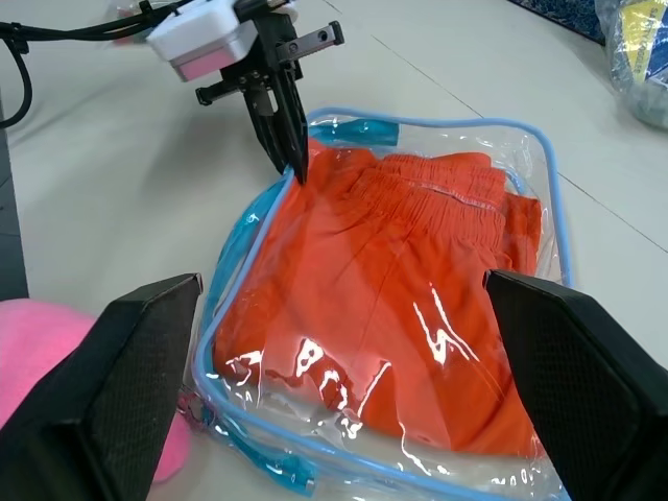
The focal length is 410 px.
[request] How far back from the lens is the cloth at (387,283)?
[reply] around 23.8 cm
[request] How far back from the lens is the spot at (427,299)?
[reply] around 23.4 cm
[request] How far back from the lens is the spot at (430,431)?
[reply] around 20.0 cm
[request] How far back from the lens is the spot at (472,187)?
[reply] around 28.7 cm
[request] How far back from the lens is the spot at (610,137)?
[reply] around 40.6 cm
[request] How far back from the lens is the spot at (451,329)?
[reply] around 22.4 cm
